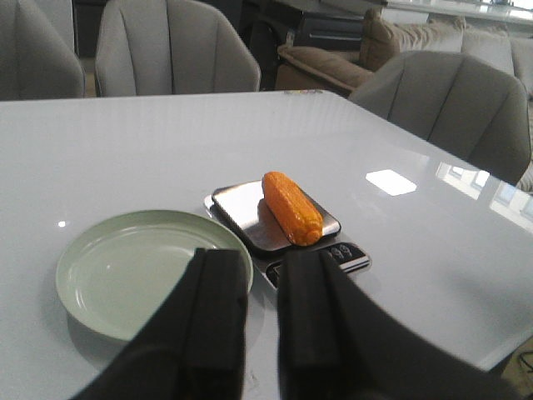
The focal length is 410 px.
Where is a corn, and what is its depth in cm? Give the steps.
Position in the image: (298, 217)
Edge pixels: (275, 217), (307, 198)
Size in the image = √((307 - 275)² + (217 - 198)²) = 37 px
True size ≈ 4.7 cm
Depth = focal length · true size / size in the image = 410 · 4.7 / 37 = 52.1 cm
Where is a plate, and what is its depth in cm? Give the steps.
Position in the image: (117, 272)
Edge pixels: (62, 302), (232, 232)
Size in the image = √((232 - 62)² + (302 - 232)²) = 184 px
True size ≈ 19.3 cm
Depth = focal length · true size / size in the image = 410 · 19.3 / 184 = 43.0 cm
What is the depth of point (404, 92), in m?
1.166
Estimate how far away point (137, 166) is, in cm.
65.5
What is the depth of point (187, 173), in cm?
66.0
